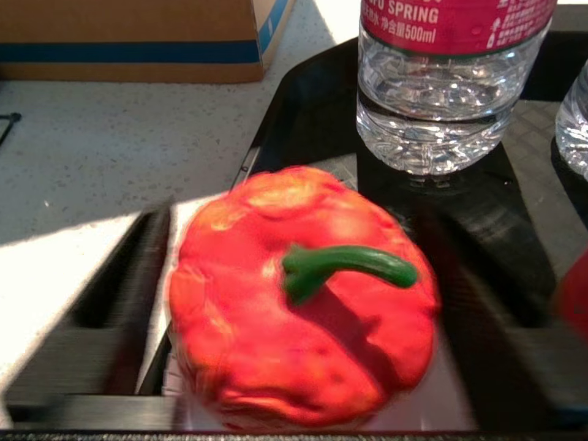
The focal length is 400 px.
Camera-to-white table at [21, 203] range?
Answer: ~20.7 centimetres.
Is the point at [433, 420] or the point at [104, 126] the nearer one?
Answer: The point at [433, 420].
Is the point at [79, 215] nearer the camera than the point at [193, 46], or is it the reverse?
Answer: The point at [79, 215].
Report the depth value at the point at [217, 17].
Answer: ~22.6 centimetres.
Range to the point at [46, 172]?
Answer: ~22.0 centimetres.
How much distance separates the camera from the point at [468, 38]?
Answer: ~14.0 centimetres.
